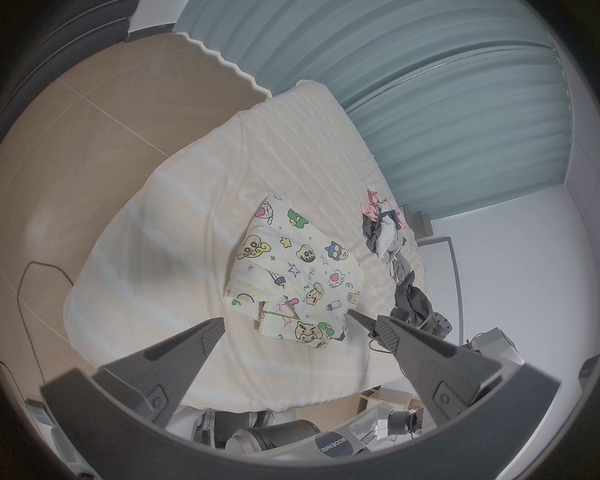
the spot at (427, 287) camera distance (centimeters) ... 134.4
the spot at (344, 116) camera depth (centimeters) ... 89.1
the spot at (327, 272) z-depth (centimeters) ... 33.2
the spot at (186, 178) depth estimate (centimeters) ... 21.2
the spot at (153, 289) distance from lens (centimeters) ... 15.2
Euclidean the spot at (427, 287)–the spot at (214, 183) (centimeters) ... 189.9
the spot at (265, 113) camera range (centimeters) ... 37.2
